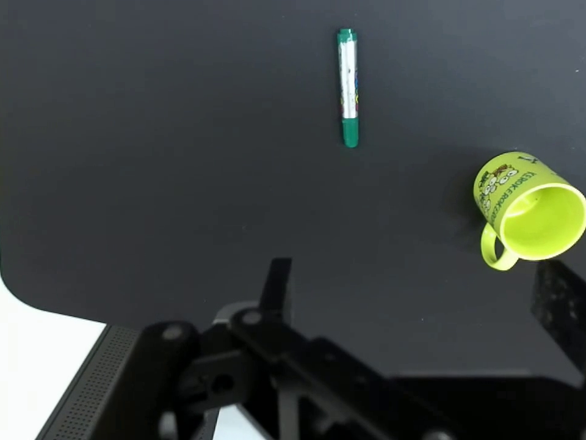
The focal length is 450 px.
Prompt: How far away from the viewer does pixel (182, 189) sit? (Unit: inches) Tell me briefly.
Response: Roughly 21.1 inches from the viewpoint.

Prompt: how about pixel (183, 99), is it farther than 10 inches from the camera
Response: yes

Prompt: How far is it from the table seen at (153, 184) over to pixel (408, 341)? (Unit: inches) Tell me briefly.
Response: 15.7 inches

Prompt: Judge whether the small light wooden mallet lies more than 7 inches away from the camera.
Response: I don't see a small light wooden mallet.

Prompt: Is there a marker pen in view?
Response: yes

